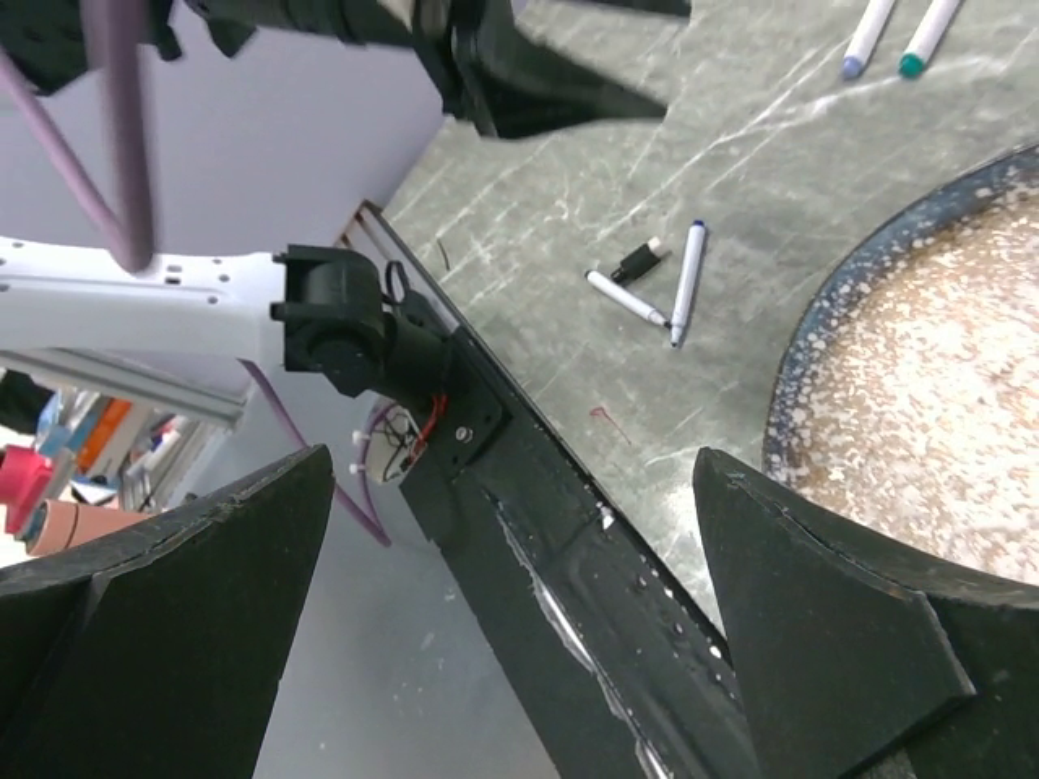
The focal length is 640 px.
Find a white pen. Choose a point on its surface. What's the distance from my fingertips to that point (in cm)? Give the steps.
Where the fingertips would meet: at (508, 465), depth: about 14.9 cm
White pen: at (698, 234), depth: about 40.6 cm
Forward = object depth - fingertip depth = 40.6 - 14.9 = 25.7 cm
Right of the fingertips: about 11.2 cm
Down from the fingertips: about -11.5 cm
Distance = sqrt(forward^2 + right^2 + down^2) = sqrt(25.7^2 + 11.2^2 + (-11.5)^2) = 30.3 cm
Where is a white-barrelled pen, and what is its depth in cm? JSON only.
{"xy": [856, 52], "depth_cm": 36.9}
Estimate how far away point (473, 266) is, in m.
0.56
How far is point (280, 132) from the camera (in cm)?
64.6
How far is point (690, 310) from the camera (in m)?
0.40
